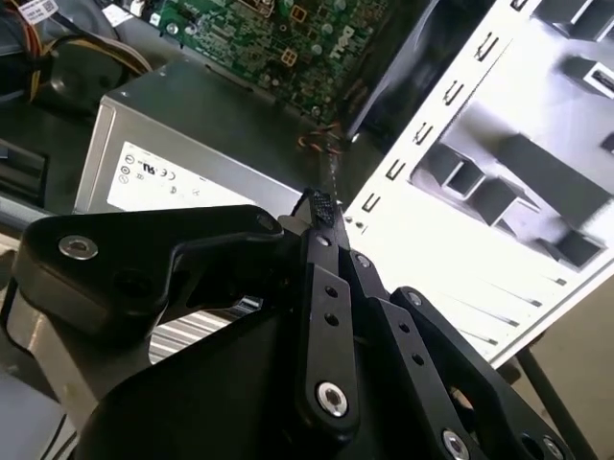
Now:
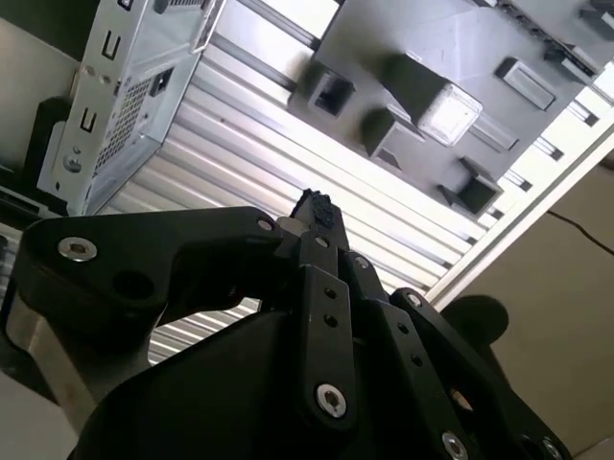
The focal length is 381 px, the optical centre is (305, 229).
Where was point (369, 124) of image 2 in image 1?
[482, 192]
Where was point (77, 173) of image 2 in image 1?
hidden
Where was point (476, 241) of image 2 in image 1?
[565, 282]
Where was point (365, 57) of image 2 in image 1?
[484, 139]
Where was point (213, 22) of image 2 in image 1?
hidden
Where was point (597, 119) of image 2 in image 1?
out of view
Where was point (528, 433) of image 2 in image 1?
on the gripper
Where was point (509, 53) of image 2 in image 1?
out of view
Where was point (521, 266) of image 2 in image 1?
hidden
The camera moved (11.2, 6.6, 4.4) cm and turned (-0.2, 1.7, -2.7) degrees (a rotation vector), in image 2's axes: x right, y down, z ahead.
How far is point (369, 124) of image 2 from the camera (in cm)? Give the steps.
Match in image 1: (482, 192)
Lens distortion: small
Without the rotation = (482, 192) rotated by (0.2, -1.7, 2.7) degrees = (470, 199)
Shift in x = 470 - 369 = 101 px
Pixels from centre = 470 - 305 = 165 px
Depth = (focal length * move right - pixels from centre * move ahead) / shift = (381 * 11.2 - 165 * 4.4) / 101 = (4267.2 - 726) / 101 = 3541.2 / 101 = 35.1 cm
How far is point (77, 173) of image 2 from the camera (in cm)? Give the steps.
Match in image 1: hidden, so can't triangulate
Estimated depth ~ 19.3 cm
